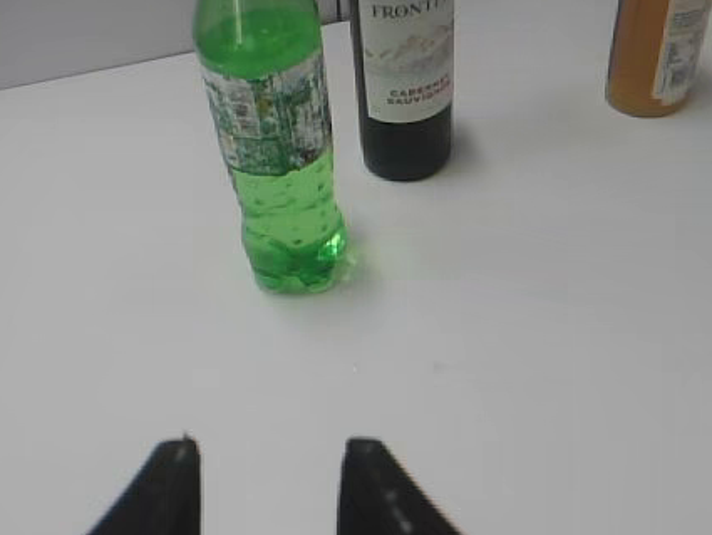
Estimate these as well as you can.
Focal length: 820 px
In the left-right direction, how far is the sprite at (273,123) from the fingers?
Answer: right: 0.3 inches
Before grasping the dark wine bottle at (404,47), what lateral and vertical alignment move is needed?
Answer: right: 3.3 inches, up: 1.3 inches
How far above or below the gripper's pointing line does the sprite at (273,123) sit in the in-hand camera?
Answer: up: 0.2 inches
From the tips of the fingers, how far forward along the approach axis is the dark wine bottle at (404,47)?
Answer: 15.5 inches
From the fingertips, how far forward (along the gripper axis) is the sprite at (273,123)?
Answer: 12.0 inches
